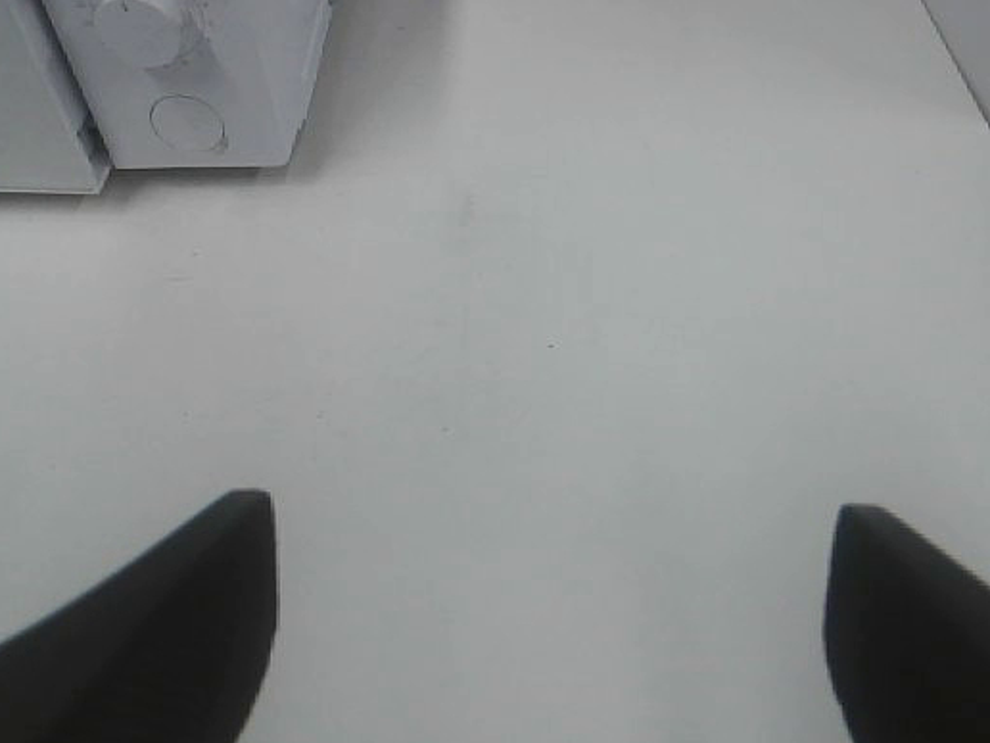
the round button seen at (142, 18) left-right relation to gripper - left
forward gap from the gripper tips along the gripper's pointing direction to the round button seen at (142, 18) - 34.1 centimeters
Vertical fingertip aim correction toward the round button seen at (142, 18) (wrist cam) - up
